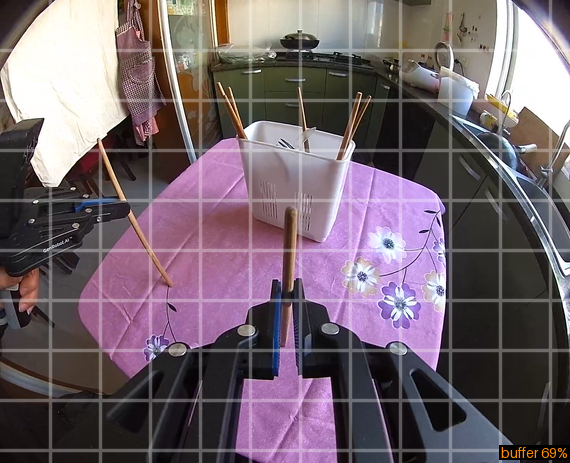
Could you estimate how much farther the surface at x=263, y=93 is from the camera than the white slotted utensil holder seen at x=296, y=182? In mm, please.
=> Looks like 1206 mm.
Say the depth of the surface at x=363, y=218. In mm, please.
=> It's about 382 mm away.
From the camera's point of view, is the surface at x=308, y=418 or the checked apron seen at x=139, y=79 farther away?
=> The checked apron seen at x=139, y=79.
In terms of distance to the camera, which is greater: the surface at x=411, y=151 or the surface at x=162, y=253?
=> It's the surface at x=411, y=151.
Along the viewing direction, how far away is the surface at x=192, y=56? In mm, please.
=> I'd say 1023 mm.
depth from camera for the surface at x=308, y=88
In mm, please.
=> I'd say 1422 mm.
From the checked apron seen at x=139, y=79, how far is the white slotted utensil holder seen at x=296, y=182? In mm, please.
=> Estimated: 1286 mm.
